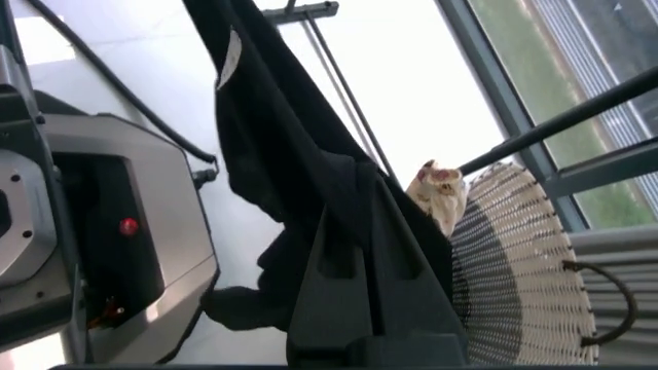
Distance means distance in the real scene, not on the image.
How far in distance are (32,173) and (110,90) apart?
1.965ft

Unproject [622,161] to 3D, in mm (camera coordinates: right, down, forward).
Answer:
(887, -73, 1002)

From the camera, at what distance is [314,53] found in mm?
1133

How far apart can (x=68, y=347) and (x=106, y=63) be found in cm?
80.9

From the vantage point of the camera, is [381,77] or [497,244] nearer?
[497,244]

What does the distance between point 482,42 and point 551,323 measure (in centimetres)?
116.1

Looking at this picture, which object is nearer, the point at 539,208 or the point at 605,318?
the point at 539,208

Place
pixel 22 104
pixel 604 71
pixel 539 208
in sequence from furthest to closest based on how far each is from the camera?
pixel 604 71
pixel 539 208
pixel 22 104

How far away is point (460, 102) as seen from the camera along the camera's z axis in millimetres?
1324

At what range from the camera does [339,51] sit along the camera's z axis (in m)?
1.175

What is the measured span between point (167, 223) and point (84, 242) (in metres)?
0.129

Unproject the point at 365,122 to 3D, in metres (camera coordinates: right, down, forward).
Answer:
(0.120, -0.210, 1.115)

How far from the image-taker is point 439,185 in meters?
0.515

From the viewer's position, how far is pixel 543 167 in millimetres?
1319

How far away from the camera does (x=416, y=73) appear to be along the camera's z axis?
128.2 centimetres

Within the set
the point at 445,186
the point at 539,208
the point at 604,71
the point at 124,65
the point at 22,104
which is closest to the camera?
the point at 22,104

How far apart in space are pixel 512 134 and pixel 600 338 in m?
0.943

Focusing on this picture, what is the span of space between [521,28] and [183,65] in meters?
1.233

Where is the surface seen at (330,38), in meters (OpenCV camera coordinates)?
(0.003, -0.522, 1.177)

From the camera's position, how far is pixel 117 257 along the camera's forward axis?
0.548 metres

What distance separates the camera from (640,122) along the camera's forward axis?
1076 millimetres

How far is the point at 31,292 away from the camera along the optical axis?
325mm

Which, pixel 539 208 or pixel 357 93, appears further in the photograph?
pixel 357 93
